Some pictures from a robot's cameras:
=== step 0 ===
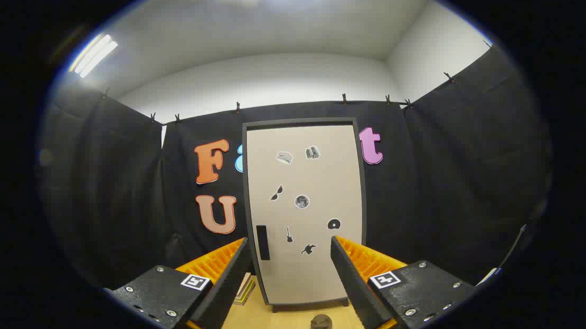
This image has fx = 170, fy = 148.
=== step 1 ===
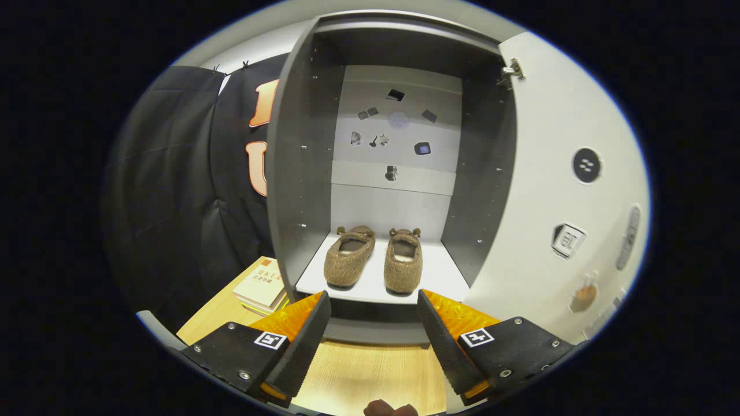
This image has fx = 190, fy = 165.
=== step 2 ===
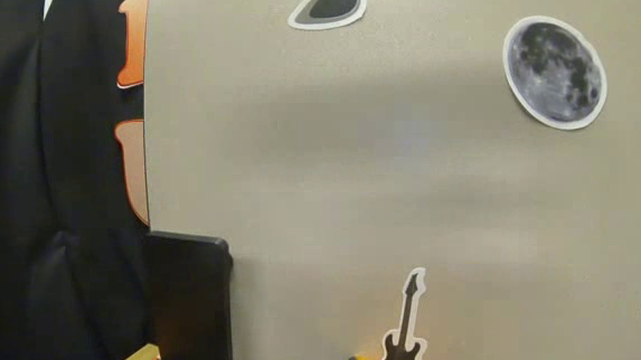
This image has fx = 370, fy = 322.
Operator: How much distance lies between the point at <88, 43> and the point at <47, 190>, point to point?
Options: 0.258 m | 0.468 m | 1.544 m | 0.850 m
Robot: 0.468 m
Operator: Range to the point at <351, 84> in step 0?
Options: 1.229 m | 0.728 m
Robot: 1.229 m
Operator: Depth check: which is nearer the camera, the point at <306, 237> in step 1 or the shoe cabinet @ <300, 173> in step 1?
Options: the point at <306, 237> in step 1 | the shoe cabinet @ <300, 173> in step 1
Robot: the shoe cabinet @ <300, 173> in step 1
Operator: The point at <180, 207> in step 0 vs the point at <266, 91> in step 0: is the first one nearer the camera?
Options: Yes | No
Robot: Yes
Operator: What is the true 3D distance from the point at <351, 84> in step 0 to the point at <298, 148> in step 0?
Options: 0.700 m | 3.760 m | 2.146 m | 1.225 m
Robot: 1.225 m
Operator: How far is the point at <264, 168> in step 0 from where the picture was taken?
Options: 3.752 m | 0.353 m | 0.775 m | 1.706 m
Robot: 0.353 m
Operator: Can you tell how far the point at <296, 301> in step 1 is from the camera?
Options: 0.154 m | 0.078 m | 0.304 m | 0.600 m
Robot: 0.304 m
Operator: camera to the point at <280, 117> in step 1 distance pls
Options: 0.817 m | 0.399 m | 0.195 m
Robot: 0.195 m
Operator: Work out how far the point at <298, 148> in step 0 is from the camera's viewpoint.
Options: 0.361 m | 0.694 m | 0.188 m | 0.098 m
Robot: 0.361 m
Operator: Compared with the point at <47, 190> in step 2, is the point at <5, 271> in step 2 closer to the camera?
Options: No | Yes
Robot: Yes
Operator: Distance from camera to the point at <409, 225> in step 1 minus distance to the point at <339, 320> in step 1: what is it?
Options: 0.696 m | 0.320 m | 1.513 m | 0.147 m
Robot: 0.147 m
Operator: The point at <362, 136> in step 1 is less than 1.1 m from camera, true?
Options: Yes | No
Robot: Yes
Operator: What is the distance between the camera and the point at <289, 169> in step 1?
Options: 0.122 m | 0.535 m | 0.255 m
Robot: 0.255 m
